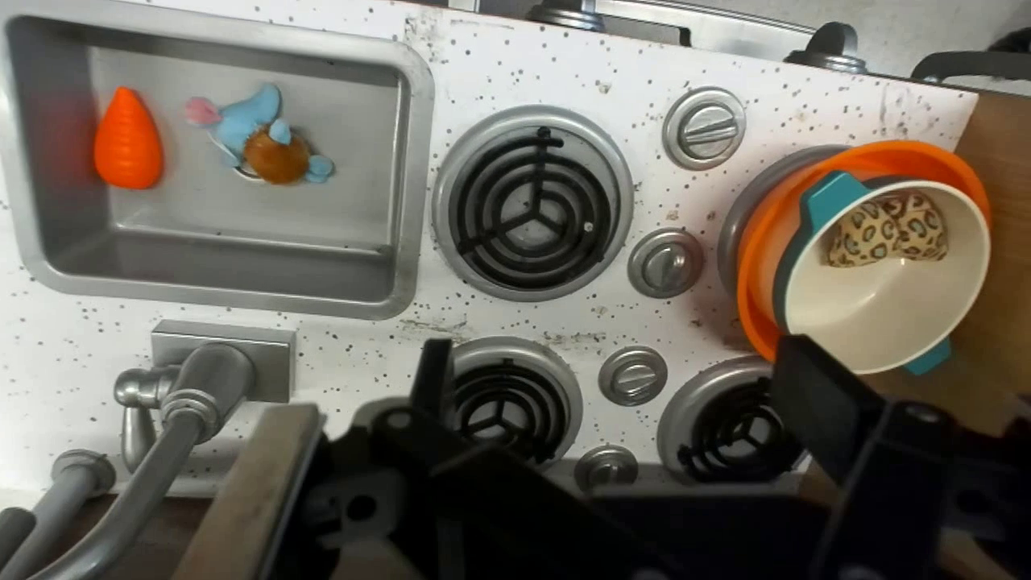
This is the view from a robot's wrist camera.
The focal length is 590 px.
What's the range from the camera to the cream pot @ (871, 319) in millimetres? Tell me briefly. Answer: Somewhere near 398 millimeters.
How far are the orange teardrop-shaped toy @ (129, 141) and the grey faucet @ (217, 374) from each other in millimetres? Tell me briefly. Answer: About 191 millimeters.
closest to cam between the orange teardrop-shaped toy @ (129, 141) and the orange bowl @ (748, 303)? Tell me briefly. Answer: Looks like the orange bowl.
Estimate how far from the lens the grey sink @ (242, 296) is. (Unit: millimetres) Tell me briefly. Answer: Approximately 429 millimeters.
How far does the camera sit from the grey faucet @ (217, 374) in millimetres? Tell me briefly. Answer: Maybe 403 millimeters.
